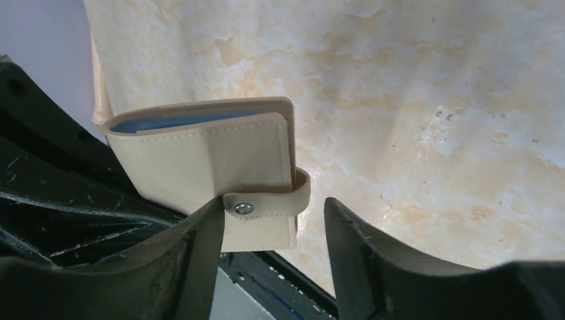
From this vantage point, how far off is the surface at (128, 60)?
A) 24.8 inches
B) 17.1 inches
B)
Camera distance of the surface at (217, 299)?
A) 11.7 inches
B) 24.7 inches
B)
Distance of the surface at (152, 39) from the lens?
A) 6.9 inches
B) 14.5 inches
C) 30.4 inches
B)
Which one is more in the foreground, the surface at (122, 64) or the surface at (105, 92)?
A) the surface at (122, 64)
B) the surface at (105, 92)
A)
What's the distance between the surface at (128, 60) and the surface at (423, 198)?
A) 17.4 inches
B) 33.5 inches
A)
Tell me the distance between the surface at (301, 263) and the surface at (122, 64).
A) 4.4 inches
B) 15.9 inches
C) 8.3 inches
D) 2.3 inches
B)
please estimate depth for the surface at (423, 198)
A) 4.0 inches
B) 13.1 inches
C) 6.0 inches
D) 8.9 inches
D)
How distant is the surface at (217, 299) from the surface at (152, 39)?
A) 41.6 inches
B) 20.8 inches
B)
